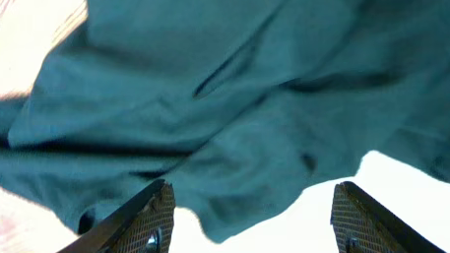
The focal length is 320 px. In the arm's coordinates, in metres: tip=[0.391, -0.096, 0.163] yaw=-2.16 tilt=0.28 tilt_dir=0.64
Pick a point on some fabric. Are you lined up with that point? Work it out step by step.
Fabric: pixel (308, 35)
Going straight down, the gripper lands at: (300, 78)
Gap right in the image ~ 0.004 m
Gap up in the image ~ 0.029 m
Image right, in the arm's axes = (cos(yaw), sin(yaw)) = (cos(-2.16), sin(-2.16)) = (-0.556, -0.831)
Image up, in the arm's axes = (-sin(yaw), cos(yaw)) = (0.831, -0.556)
Move = gap right * image right + gap up * image up = 0.004 * (-0.556, -0.831) + 0.029 * (0.831, -0.556) = (0.022, -0.019) m
Goal = tip + move = (0.391, -0.096) + (0.022, -0.019) = (0.413, -0.115) m
Length of the move = sqrt(0.022**2 + (-0.019)**2) = 0.029 m
Lined up (within 0.02 m)? 0.029 >= 0.02, so no
